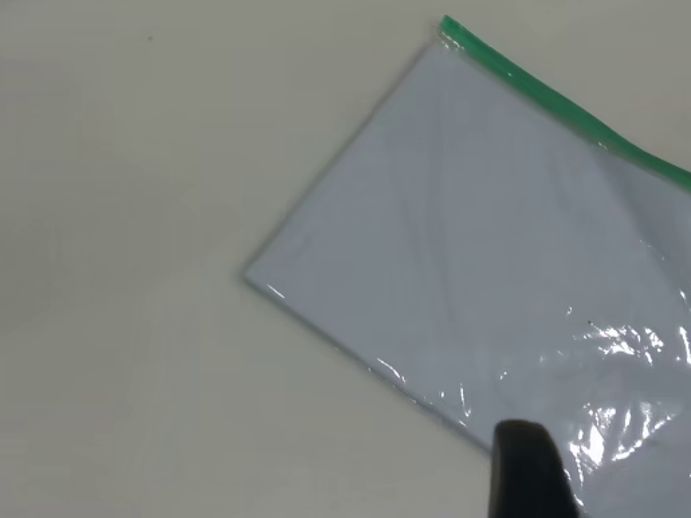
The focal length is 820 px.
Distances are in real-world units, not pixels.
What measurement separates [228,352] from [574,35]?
1.036ft

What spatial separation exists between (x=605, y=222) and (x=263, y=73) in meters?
0.23

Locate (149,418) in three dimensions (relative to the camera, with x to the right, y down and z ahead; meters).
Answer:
(-0.100, 0.081, 0.422)

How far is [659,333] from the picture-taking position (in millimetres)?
468

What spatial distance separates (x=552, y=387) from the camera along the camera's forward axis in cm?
45.7

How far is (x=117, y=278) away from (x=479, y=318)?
7.95 inches

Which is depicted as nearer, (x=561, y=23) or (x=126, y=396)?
(x=126, y=396)

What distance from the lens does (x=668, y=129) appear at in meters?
0.54

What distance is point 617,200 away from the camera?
49.9 centimetres

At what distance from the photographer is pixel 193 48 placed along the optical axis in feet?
1.68

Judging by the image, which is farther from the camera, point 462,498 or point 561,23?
point 561,23

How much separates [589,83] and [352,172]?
0.17m

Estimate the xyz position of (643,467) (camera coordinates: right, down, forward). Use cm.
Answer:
(16.3, 11.5, 44.2)

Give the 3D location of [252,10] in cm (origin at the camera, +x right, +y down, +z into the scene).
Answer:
(-5.8, -15.6, 52.9)

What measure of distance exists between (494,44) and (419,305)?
188 mm

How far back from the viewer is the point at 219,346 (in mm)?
442

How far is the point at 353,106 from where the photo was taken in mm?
513

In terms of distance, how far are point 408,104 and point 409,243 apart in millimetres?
94

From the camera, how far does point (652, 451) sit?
1.463ft

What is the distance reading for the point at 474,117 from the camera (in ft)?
1.70
